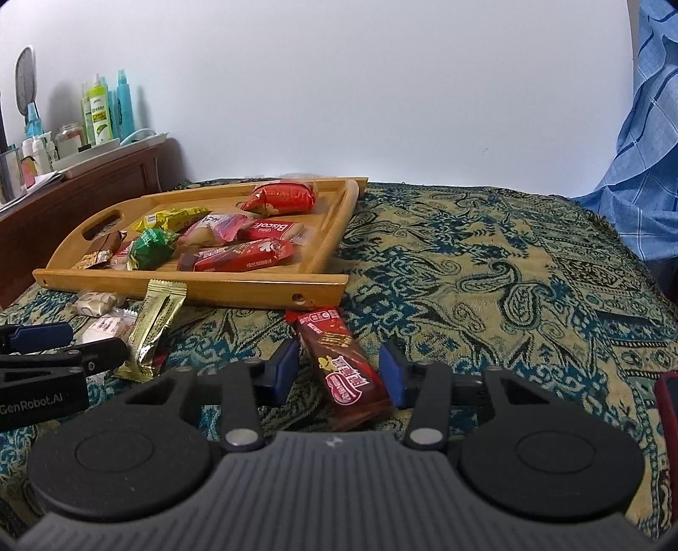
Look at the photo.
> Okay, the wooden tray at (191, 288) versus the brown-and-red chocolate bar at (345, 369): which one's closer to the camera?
the brown-and-red chocolate bar
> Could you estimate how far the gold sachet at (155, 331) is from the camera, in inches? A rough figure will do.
7 inches
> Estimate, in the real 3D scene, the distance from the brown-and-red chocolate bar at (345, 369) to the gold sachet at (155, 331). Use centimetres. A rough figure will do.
12 centimetres
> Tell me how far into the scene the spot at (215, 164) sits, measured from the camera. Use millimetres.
650 millimetres
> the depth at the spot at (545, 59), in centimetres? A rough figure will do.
38 centimetres
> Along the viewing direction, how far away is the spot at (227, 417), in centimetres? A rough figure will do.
6 centimetres
